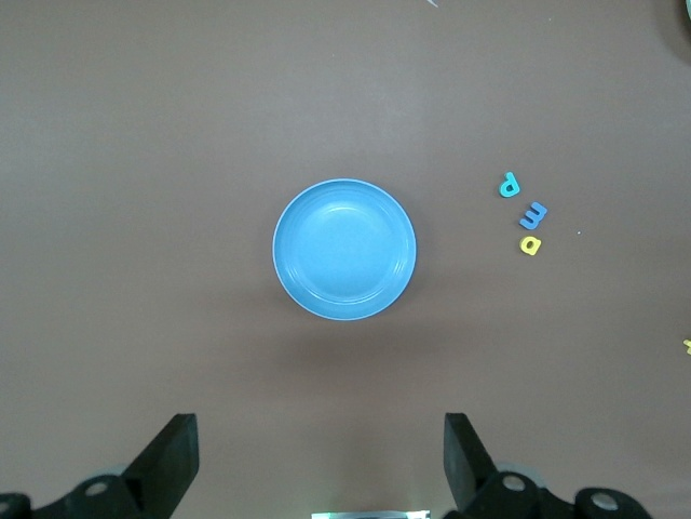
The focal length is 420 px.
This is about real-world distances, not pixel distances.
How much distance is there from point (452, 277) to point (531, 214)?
0.140 m

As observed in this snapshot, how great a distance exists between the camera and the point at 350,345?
2.065ft

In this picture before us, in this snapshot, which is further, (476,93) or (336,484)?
(336,484)

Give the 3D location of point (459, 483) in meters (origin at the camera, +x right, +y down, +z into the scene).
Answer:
(0.035, 0.070, 0.132)

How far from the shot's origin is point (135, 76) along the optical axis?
56.6 centimetres

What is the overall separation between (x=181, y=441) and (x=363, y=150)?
49.7 cm

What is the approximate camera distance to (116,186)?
23.33 inches

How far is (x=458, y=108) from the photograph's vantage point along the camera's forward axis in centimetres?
56.6

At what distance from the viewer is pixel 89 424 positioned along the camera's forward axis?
0.660 meters

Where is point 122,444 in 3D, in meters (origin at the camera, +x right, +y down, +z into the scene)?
(-0.363, 0.290, 0.666)

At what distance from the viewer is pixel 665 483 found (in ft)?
2.171

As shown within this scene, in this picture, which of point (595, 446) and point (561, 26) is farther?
point (595, 446)

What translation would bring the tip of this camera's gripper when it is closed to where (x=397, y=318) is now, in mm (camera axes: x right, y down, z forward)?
(83, 18, 457)

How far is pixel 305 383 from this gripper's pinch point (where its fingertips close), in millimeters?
495

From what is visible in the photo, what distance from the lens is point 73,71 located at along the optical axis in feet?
1.857

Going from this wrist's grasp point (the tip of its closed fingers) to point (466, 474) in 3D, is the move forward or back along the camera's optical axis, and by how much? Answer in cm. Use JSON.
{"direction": "back", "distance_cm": 4.4}

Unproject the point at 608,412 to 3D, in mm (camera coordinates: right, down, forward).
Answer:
(402, 229, 642)

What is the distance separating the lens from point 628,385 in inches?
24.95

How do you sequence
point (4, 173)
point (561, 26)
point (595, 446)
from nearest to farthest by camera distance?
point (561, 26) → point (4, 173) → point (595, 446)

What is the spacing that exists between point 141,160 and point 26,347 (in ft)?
1.138

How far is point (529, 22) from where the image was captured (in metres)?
0.546

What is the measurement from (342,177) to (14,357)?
576mm

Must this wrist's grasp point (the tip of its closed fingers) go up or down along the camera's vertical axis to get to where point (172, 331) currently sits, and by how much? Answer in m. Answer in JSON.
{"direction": "down", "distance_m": 0.039}

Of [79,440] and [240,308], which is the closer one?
[240,308]

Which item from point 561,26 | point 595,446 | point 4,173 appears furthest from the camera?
point 595,446

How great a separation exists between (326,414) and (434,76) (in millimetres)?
517

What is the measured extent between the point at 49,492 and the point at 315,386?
1.579 feet
